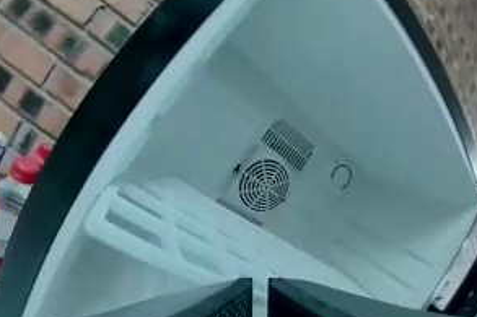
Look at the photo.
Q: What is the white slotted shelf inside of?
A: A white-lined compartment, like a small fridge
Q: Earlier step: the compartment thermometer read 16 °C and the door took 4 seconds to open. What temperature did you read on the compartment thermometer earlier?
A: The thermometer read 16 °C.
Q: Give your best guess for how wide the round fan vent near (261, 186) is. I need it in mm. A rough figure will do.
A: about 77 mm
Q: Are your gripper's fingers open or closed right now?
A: My gripper looks closed or nearly closed, with the two dark fingertips very close together.
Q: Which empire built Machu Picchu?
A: Machu Picchu was built by the Inca Empire.
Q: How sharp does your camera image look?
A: Somewhat soft and low-resolution
